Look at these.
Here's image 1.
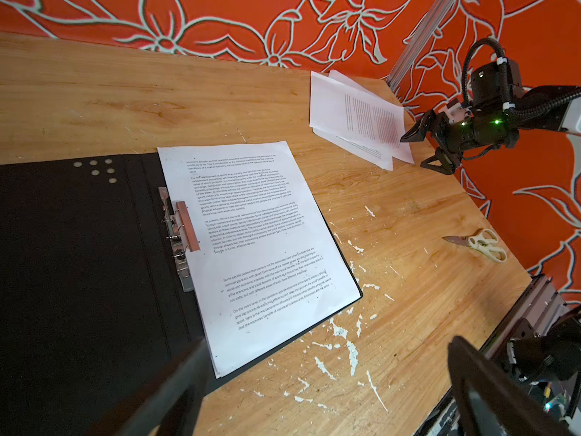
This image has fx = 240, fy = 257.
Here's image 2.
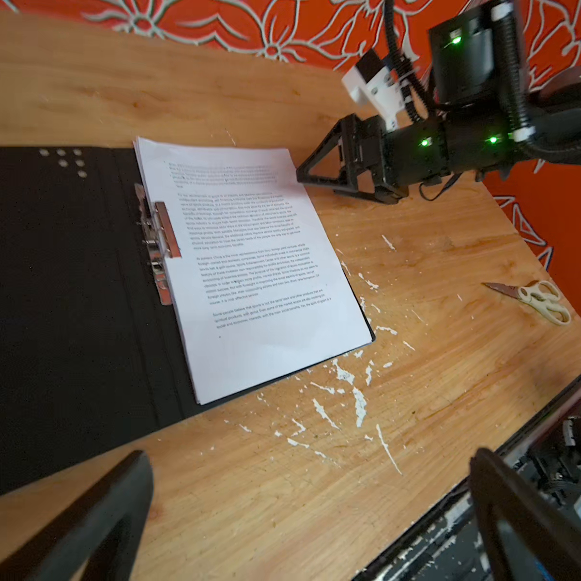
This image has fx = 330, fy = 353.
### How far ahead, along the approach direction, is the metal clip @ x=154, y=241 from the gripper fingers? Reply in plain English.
11 inches more.

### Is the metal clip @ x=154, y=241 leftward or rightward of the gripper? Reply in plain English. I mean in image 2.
Left, as far as I can tell.

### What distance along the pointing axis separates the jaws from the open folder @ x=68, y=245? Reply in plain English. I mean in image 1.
Roughly 6 inches ahead of the tips.

